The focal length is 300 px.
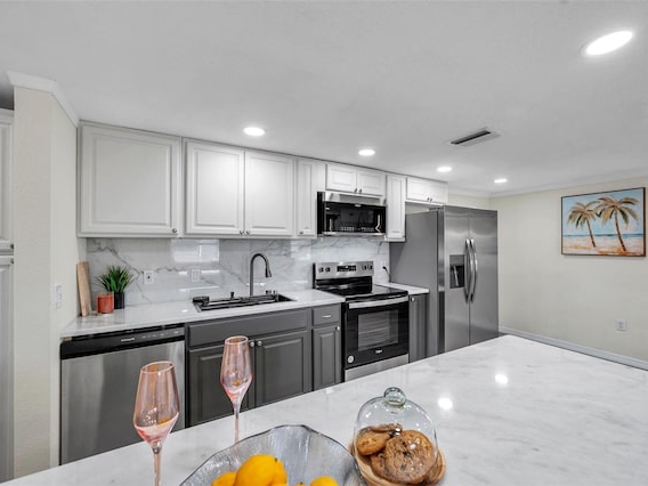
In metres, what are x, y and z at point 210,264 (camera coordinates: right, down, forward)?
(-1.03, 0.19, 2.82)

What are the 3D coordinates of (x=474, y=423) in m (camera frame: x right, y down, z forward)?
(0.43, 0.52, 0.87)

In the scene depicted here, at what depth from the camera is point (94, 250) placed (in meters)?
2.36

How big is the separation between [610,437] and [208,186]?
103 inches

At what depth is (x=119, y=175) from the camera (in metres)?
2.20

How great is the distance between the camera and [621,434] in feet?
2.64

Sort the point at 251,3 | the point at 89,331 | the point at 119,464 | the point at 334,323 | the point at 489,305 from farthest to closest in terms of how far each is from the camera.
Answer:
1. the point at 489,305
2. the point at 334,323
3. the point at 89,331
4. the point at 251,3
5. the point at 119,464

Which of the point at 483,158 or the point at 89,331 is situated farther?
the point at 483,158

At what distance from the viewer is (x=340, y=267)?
3.53m

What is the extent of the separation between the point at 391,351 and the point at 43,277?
274 centimetres

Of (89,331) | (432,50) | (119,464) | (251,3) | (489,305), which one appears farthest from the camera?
(489,305)

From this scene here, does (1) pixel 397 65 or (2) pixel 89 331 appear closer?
(1) pixel 397 65

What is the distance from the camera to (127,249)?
2.48 metres

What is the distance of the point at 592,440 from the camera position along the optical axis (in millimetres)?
780

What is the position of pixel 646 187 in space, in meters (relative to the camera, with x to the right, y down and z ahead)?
(3.76, -0.64, 3.46)

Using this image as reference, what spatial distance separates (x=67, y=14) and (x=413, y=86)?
1537 mm

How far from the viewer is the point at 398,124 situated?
2190 mm

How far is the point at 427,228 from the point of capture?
342 cm

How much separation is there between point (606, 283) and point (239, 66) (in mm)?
4800

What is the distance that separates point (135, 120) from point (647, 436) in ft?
9.47

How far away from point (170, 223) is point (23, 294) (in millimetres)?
965

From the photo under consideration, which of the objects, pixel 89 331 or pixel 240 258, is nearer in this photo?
pixel 89 331

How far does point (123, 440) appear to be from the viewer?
1859 mm
